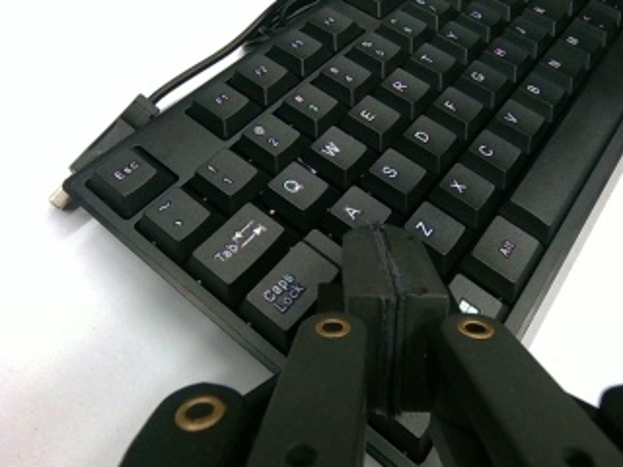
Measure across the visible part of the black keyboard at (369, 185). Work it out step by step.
True size ≈ 16.8 cm
Edges: (65, 185), (602, 185)
Apparent size = 602 - 65 = 537 px
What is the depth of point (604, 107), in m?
0.153
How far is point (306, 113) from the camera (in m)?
0.137
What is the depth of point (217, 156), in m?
0.127
